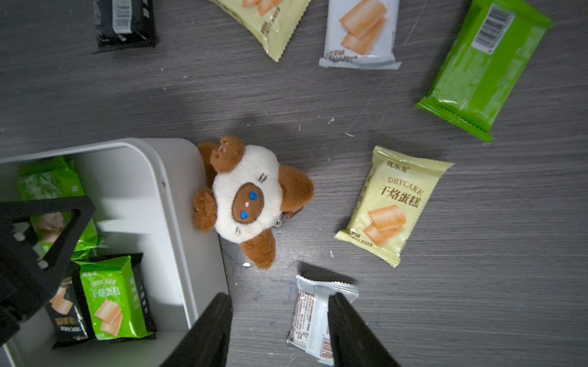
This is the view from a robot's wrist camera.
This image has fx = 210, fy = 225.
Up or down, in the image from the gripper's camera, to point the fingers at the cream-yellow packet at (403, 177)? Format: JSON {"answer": "up"}
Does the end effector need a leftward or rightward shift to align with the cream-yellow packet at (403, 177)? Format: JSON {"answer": "right"}
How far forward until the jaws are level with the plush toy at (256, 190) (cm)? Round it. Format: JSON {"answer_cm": 7}
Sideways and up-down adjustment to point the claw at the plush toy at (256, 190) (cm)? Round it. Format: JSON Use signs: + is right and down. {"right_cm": -2, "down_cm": -2}
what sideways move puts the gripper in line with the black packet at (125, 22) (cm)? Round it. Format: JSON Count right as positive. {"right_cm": -12}
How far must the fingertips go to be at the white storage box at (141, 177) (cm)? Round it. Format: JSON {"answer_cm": 18}
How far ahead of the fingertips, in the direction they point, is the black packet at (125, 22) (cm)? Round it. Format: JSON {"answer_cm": 13}
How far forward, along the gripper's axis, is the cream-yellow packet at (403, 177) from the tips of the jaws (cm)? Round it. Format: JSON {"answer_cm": 8}
